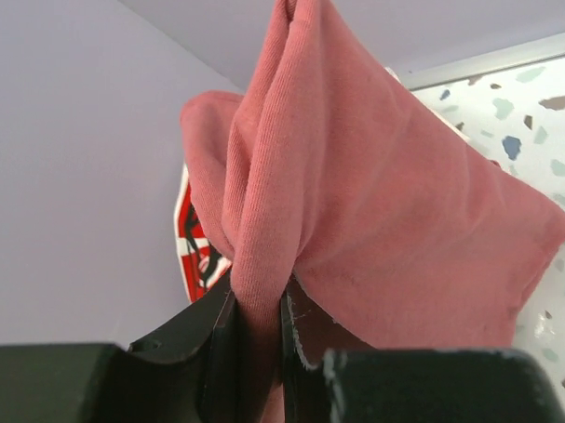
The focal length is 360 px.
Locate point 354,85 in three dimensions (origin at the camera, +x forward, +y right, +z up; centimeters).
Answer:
(13.5, 2.7, 4.7)

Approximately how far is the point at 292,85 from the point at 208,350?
0.274 feet

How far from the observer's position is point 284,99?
0.114 meters

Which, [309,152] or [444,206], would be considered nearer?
[309,152]

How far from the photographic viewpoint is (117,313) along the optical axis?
395 millimetres

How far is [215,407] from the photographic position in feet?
0.228

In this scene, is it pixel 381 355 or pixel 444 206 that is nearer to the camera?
pixel 381 355

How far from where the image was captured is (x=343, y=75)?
0.132m

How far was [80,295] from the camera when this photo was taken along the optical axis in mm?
369

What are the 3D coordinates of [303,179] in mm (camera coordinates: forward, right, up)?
(122, 7, 11)

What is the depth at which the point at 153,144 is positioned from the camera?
1.397ft

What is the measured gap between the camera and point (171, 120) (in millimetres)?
443

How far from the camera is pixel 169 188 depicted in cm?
44.1

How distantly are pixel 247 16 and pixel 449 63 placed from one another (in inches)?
8.29

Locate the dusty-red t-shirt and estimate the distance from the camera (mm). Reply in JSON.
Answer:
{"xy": [370, 199], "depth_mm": 148}

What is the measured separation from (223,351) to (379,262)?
9.4cm

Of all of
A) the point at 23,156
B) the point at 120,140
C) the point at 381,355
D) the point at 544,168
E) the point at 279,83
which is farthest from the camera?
the point at 120,140

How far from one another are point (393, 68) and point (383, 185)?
0.966ft
